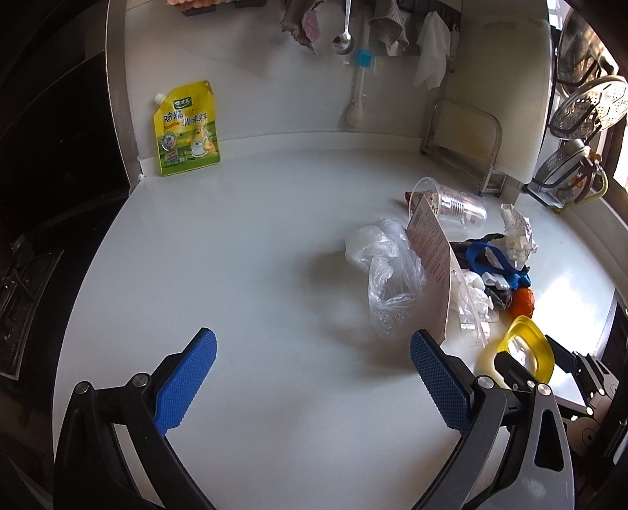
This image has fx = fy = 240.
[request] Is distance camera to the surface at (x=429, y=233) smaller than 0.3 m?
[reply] yes
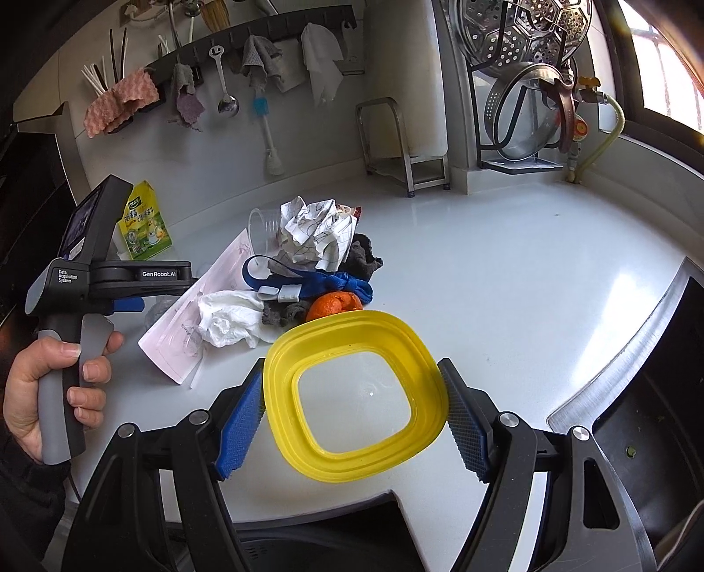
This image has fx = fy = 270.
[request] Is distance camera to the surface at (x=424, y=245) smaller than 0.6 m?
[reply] yes
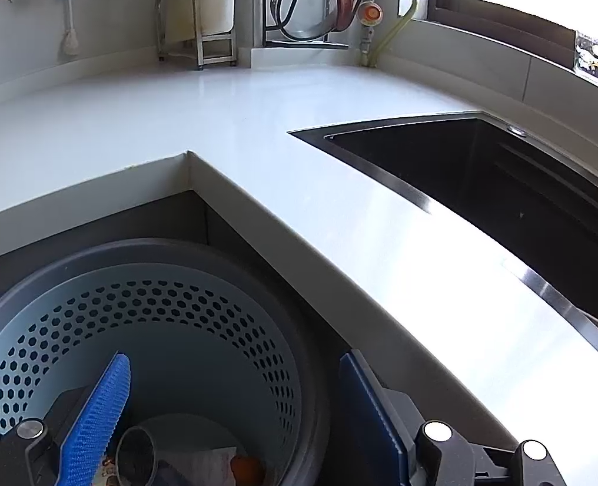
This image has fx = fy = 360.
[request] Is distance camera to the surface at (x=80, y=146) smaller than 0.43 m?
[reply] yes
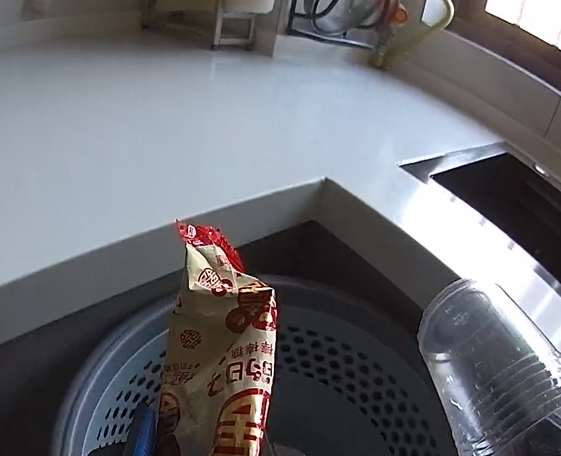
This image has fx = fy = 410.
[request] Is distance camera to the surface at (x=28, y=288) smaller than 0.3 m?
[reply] yes
